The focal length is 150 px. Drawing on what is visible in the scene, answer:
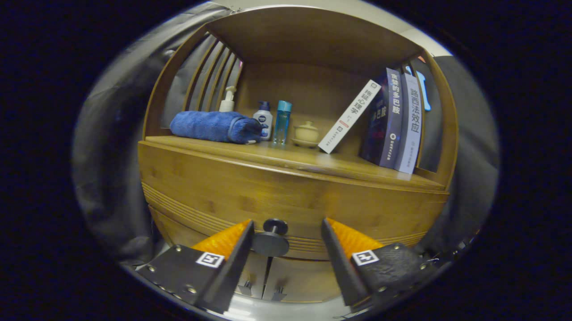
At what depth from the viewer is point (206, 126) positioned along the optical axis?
20.3cm

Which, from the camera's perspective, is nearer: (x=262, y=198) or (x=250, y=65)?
(x=262, y=198)

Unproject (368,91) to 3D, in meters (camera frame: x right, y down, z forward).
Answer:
(0.180, -0.197, 0.257)

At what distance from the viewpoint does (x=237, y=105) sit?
45.0 cm

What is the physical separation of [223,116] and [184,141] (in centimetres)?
8.1

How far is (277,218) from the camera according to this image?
143 mm

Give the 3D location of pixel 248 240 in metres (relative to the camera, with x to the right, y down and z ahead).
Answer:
(-0.036, 0.073, 0.108)

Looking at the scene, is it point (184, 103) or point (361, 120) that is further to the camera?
point (361, 120)

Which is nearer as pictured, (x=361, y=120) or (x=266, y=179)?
(x=266, y=179)

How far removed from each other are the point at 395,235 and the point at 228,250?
21.3 centimetres

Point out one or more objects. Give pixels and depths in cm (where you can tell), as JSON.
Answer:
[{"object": "rolled blue towel", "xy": [214, 125], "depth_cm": 20.3}, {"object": "table", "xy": [308, 160]}]

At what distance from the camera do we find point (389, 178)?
5.49 inches

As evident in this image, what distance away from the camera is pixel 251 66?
0.411m

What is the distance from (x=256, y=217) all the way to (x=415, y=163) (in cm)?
31.3

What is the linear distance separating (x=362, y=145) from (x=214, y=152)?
0.391 m

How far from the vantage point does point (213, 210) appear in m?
0.149

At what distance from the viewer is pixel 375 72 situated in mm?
329

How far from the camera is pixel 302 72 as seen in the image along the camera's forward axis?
0.409 m
